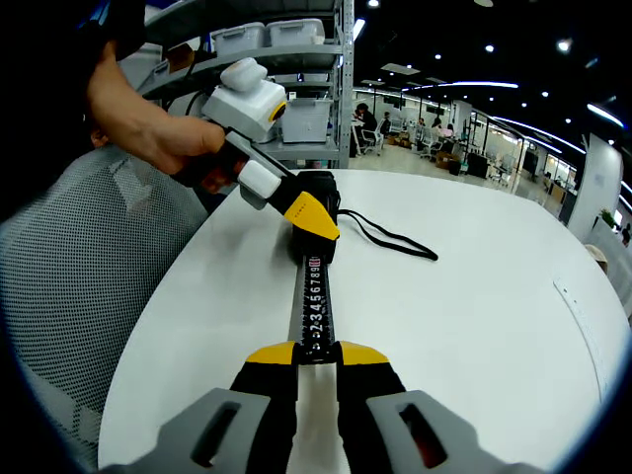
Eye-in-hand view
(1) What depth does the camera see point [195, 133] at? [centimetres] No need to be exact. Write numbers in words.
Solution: Sixteen centimetres.
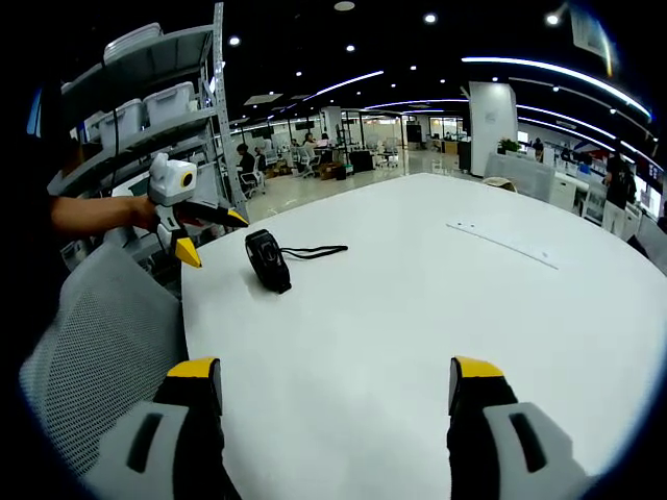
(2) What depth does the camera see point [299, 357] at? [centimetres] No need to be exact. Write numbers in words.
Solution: Twenty-three centimetres.
